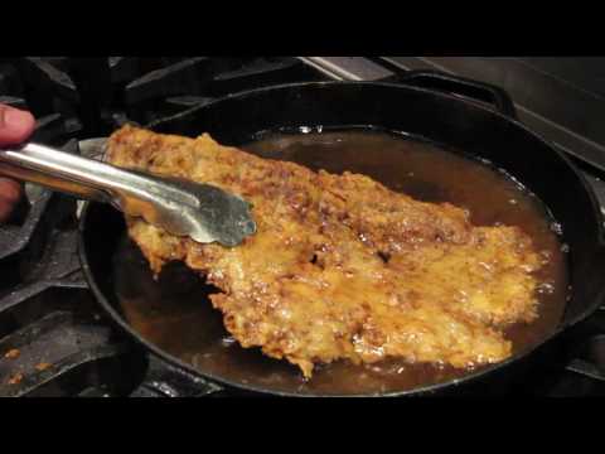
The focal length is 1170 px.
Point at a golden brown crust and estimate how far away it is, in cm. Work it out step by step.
Position in the image: (343, 262)
Opposite edges: (109, 157), (528, 319)
Apparent span = √((528 − 109)² + (319 − 157)²) = 449 px
Actual span ≈ 24.7 cm
Depth = focal length × actual span ÷ apparent span = 1170 × 24.7 ÷ 449 = 64.4 cm
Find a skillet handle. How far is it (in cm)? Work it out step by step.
Position in the image: (459, 88)
Opposite edges: (388, 77), (513, 102)
Apparent span = √((513 − 388)² + (102 − 77)²) = 127 px
Actual span ≈ 8.2 cm
Depth = focal length × actual span ÷ apparent span = 1170 × 8.2 ÷ 127 = 75.5 cm
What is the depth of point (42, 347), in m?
0.647
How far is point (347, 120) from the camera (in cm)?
77.2
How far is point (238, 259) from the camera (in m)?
0.635
